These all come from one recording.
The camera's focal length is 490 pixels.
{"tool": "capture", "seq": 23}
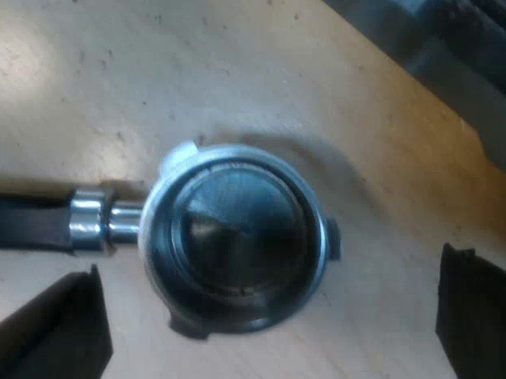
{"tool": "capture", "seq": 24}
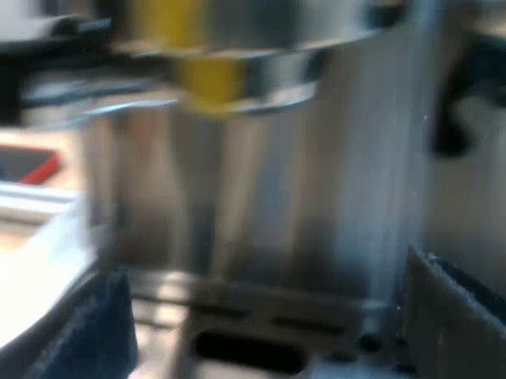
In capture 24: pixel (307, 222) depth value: 242 mm
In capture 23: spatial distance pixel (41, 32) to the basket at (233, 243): 110 mm
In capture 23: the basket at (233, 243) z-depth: 177 mm
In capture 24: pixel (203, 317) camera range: 250 mm
